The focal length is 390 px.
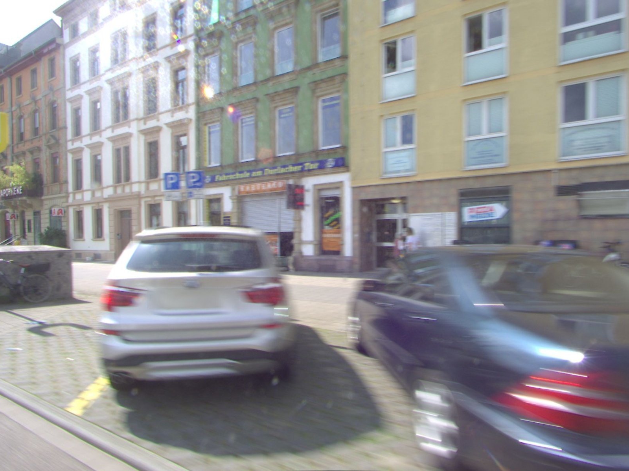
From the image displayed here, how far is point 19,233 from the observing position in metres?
33.7

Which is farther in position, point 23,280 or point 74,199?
point 74,199

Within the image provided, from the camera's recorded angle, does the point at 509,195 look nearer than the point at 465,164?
Yes

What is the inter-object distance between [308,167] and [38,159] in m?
26.9

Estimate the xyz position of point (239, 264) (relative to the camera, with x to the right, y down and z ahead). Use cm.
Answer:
(-70, 26, 367)

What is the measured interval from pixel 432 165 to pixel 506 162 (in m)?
2.37

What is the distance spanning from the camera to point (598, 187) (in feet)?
34.6

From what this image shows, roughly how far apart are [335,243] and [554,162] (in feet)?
27.3

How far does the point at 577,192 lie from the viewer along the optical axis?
35.7 feet

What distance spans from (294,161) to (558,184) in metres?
10.1

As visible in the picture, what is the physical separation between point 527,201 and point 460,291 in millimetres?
10905

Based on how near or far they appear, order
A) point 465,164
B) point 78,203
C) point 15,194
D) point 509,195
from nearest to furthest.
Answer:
point 509,195 < point 465,164 < point 78,203 < point 15,194

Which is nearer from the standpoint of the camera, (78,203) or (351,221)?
(351,221)

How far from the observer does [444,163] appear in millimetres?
12981

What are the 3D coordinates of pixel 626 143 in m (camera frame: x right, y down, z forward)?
(8.59, -2.45, 10.27)

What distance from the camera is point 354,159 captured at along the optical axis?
15.1 meters

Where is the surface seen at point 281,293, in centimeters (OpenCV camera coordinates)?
(-31, 55, 375)

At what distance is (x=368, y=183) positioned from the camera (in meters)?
14.7

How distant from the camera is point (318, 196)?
53.6ft

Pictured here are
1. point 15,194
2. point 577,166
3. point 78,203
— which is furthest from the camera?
point 15,194

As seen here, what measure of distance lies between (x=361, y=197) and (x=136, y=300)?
12130mm

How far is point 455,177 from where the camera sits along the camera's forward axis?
12.8 meters

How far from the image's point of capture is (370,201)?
15852 millimetres
